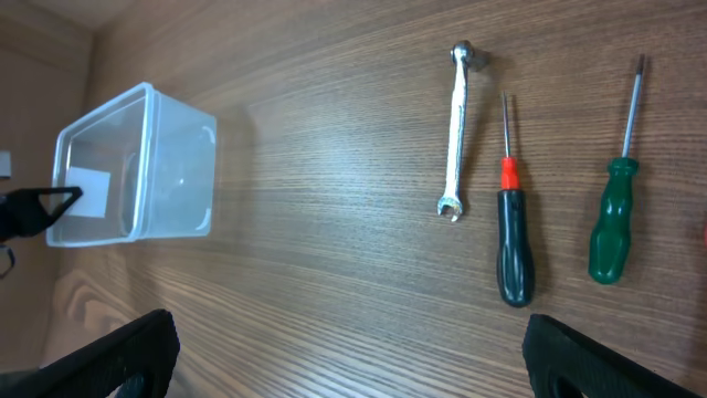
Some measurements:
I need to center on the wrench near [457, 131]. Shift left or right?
right

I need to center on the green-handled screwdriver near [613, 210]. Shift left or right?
right

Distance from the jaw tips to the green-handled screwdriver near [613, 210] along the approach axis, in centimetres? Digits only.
11.2

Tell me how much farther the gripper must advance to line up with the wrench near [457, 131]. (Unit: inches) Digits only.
7.4

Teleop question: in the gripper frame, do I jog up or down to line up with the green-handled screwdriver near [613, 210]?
down

